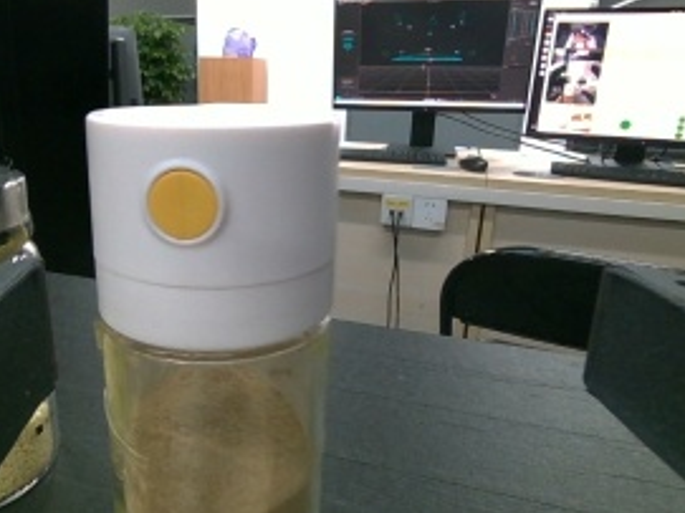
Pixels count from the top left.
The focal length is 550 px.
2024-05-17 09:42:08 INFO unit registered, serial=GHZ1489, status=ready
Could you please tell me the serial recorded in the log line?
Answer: GHZ1489
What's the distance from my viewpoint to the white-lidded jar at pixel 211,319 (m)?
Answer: 0.11 metres
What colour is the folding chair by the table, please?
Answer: Black.
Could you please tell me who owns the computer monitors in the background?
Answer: The photo can't show that.
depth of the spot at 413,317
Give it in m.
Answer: 1.59 metres
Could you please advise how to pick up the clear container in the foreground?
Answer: Grip it gently but firmly around its clear body and keep it upright so the contents don't spill.
